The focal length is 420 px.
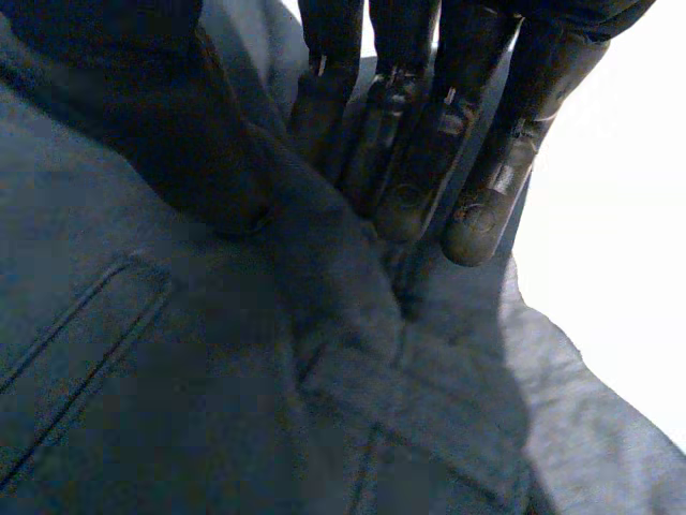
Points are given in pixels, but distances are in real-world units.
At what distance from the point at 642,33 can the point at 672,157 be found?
15.3 cm

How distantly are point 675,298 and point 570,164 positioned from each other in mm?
158

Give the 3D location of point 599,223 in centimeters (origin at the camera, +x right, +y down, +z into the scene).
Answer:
(23.6, -2.8, 38.0)

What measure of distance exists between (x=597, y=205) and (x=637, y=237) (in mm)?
56

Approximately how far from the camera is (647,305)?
1.168ft

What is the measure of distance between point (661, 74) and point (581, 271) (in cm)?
33.6

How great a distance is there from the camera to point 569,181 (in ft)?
1.29

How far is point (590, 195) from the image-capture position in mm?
398

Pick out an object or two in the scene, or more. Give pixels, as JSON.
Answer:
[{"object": "garment", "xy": [161, 408]}]

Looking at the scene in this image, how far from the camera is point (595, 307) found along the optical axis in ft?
1.02

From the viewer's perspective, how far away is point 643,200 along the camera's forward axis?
1.647ft

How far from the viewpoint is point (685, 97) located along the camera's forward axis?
470mm

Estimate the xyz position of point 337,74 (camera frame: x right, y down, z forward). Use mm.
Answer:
(-1, -57, 133)

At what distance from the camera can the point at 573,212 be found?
1.201 ft

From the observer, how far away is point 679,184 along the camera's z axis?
1.553 feet
